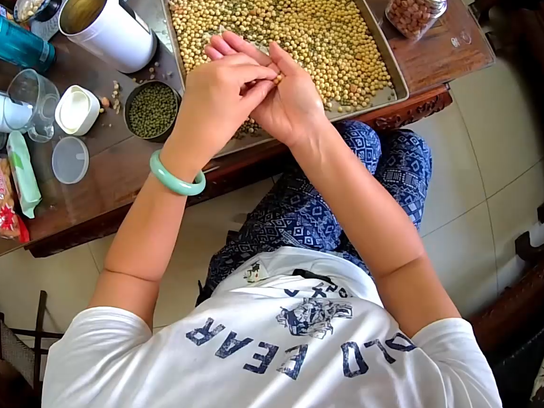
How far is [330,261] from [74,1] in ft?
1.732

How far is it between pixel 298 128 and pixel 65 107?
0.371 metres

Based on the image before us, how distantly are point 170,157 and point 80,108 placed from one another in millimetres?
245

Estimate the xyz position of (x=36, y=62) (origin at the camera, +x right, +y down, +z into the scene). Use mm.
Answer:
(-405, -237, 332)

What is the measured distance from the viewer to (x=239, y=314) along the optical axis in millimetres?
283

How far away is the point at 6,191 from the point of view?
1.145ft

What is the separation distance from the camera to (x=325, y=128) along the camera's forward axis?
1.006 ft

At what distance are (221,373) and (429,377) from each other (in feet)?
0.555

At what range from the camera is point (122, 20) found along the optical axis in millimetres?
264

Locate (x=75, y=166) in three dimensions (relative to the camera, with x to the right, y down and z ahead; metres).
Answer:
(-0.304, -0.052, 0.374)

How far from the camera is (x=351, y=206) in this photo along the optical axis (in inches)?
12.97

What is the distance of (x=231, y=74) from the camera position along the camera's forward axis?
24.5 centimetres

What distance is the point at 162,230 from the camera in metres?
0.324

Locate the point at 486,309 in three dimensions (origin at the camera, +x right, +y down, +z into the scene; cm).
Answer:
(72.5, 37.1, 72.5)

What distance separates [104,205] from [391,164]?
1.603 ft

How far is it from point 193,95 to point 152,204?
0.411 ft

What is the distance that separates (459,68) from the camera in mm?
361

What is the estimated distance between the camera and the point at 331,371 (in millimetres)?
206
